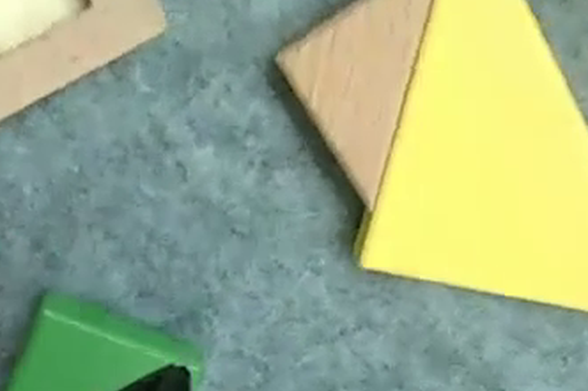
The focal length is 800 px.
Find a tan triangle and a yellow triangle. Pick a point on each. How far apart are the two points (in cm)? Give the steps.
Tan triangle: pixel (349, 69), depth ≈ 14.1 cm
Yellow triangle: pixel (498, 202), depth ≈ 15.0 cm
Difference across the image ≈ 3.7 cm
Depth difference = 15.0 - 14.1 = 0.9 cm
Straight-line distance = √(difference across the image² + depth difference²) = √(3.7² + 0.9²) = 3.8 cm
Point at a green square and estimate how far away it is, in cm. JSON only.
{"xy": [85, 352], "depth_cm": 16.0}
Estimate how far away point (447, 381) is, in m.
0.176
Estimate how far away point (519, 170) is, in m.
0.148
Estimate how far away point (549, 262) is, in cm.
15.5
